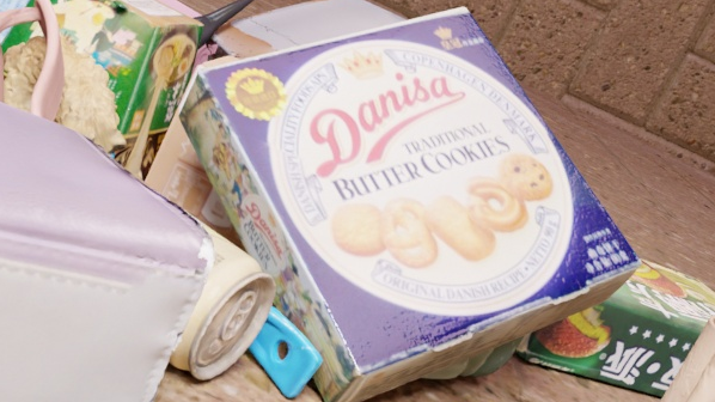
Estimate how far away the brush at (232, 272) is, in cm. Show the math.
Opposite edges: (61, 40), (294, 398)
True span across the line of sight ~ 21.9 cm
Span in pixels = sqrt((294 - 61)**2 + (398 - 40)**2) = 427 px
Focal length ~ 1100 px
Distance from the camera = focal length * true span / span in pixels = 1100 * 21.9 / 427 = 56.4 cm
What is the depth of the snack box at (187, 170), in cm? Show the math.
Opposite edges: (230, 55), (234, 243)
True span across the line of sight ~ 11.4 cm
Span in pixels = sqrt((234 - 230)**2 + (243 - 55)**2) = 188 px
Distance from the camera = focal length * true span / span in pixels = 1100 * 11.4 / 188 = 66.7 cm
